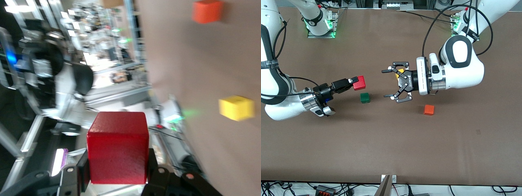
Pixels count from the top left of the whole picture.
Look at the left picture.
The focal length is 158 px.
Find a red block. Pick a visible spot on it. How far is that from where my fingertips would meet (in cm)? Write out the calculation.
Where the fingertips would meet: at (121, 156), depth ≈ 16.4 cm
Red block: at (118, 146), depth ≈ 12.6 cm
Ahead = object depth − fingertip depth = 12.6 − 16.4 = -3.8 cm
Right of the fingertips ≈ 0.0 cm
Down from the fingertips ≈ -2.2 cm
Total distance = √(ahead² + right² + down²) = √((-3.8)² + 0.0² + (-2.2)²) = 4.4 cm
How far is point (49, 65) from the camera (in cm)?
31.2
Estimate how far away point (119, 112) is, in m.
0.17
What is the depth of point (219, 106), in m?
0.56
